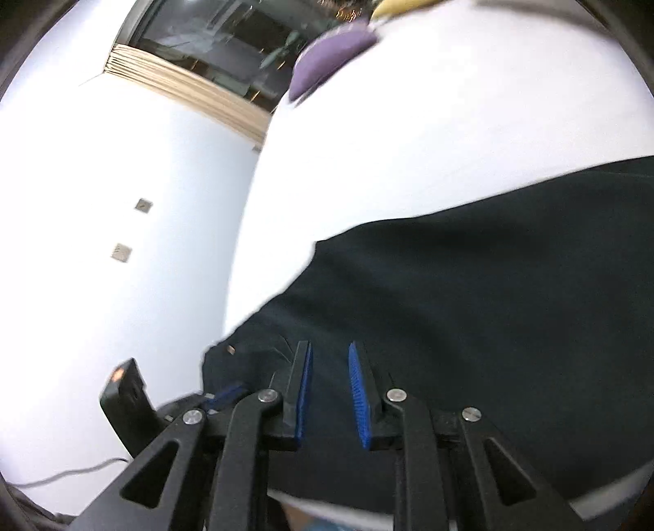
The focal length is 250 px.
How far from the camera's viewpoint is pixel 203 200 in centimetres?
154.2

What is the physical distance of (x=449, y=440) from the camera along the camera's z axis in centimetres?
6.2

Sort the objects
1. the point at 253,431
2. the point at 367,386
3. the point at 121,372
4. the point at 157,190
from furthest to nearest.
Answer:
the point at 157,190, the point at 121,372, the point at 367,386, the point at 253,431

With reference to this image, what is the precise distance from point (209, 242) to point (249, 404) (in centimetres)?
162.3

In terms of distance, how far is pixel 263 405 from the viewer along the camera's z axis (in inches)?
2.89

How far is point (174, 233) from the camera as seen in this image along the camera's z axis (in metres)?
1.303

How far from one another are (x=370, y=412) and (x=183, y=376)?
133.0cm

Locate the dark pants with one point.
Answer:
[471,293]

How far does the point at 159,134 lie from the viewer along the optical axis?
1373mm

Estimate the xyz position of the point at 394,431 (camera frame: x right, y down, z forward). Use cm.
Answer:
(2.1, 4.6, 6.6)

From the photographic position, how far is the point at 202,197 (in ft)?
5.070

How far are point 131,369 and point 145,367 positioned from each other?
109.5cm

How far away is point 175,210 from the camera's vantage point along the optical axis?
1.349m

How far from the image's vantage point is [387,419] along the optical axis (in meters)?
0.071

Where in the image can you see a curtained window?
(212, 53)

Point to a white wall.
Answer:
(102,228)

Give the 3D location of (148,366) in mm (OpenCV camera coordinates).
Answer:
(-880, 409, 954)

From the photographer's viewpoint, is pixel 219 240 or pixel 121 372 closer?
pixel 121 372

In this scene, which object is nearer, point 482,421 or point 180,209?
point 482,421

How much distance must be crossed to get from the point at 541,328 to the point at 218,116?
8.939ft
